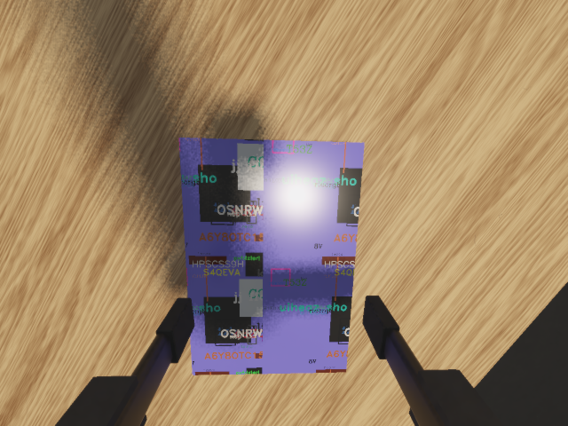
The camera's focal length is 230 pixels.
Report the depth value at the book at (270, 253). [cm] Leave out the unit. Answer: 17.7
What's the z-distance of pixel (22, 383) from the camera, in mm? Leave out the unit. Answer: 215
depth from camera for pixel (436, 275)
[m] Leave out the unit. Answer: 0.214
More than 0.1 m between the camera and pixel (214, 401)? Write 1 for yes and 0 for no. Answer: 1
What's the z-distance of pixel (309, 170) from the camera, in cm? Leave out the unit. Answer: 16.7
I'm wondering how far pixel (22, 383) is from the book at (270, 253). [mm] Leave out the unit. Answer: 269
